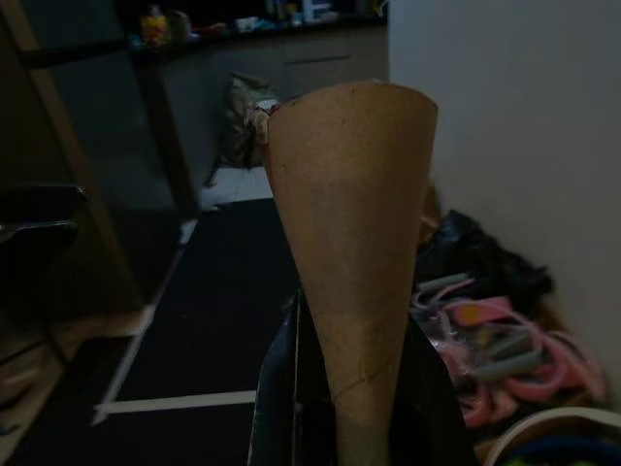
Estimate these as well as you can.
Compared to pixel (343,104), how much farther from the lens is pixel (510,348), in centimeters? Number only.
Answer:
57.5
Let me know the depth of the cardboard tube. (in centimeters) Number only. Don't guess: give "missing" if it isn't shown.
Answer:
6.1
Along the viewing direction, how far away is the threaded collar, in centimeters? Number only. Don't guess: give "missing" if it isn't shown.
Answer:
missing
